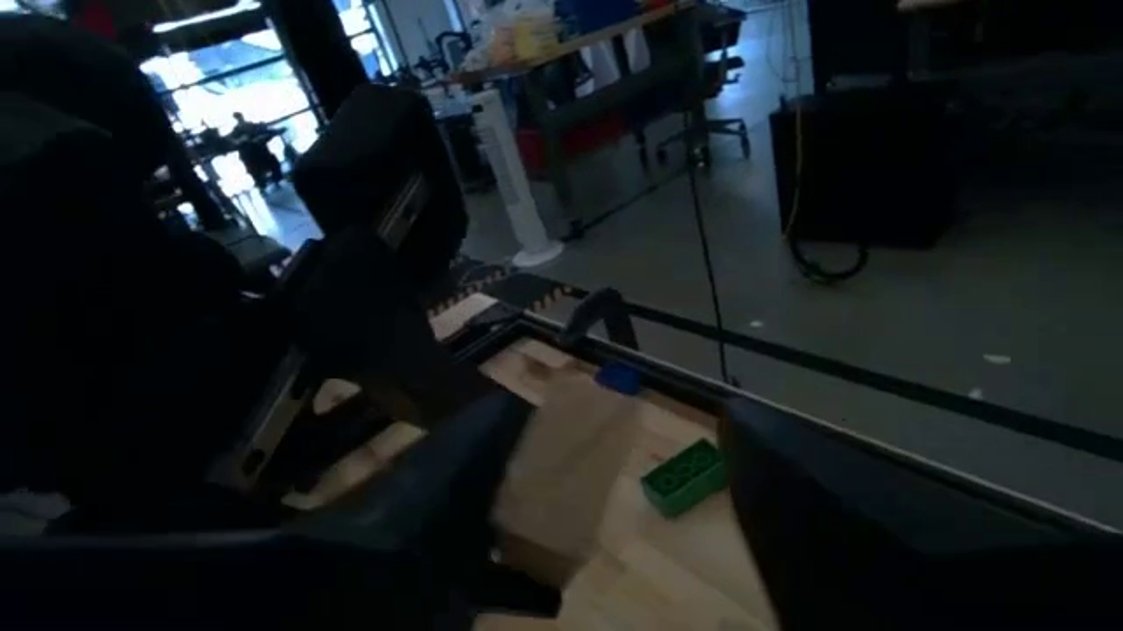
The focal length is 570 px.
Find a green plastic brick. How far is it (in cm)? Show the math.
Pixel: (681, 474)
Opposite edges: (672, 458), (701, 502)
Size in the image = sqrt((701 - 672)^2 + (502 - 458)^2) = 53 px
True size ≈ 3.8 cm
Depth = focal length * true size / size in the image = 570 * 3.8 / 53 = 40.9 cm
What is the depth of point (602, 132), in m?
3.420
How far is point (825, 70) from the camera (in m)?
2.768
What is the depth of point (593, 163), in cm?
355.0
